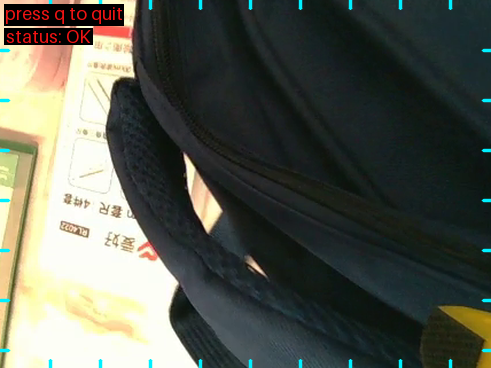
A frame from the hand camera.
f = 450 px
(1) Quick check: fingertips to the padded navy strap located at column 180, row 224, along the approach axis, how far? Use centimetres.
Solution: 4.5 cm
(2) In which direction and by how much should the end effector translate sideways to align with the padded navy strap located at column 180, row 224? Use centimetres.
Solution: left by 0.7 cm
